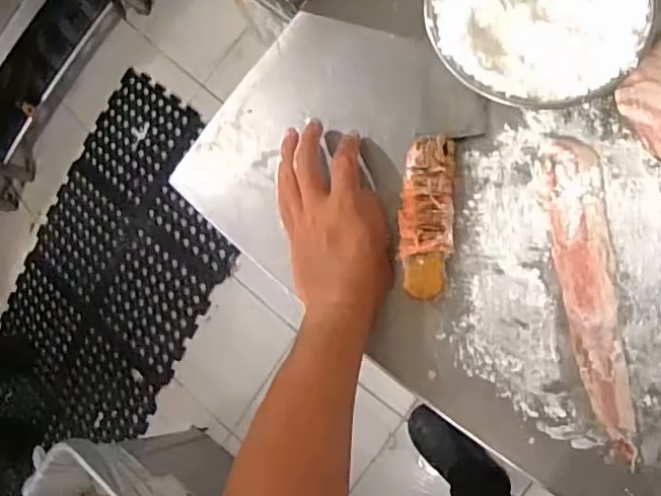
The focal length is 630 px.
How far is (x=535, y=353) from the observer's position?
45.0cm

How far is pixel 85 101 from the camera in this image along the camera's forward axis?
66.57 inches

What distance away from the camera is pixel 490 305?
464 millimetres

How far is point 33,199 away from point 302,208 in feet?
4.927

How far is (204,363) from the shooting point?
1459 mm

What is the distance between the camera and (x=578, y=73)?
15.89 inches

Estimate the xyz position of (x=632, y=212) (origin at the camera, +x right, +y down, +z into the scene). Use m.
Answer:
(0.230, -0.026, 0.438)

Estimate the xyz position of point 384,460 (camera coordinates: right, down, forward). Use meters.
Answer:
(0.097, 0.462, 1.313)

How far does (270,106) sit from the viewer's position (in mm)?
543

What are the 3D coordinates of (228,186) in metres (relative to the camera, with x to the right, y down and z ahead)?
(-0.092, -0.053, 0.548)

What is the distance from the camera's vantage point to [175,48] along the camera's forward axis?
162.6 centimetres

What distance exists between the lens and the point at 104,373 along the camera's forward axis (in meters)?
1.558

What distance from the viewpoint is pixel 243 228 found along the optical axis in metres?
0.541
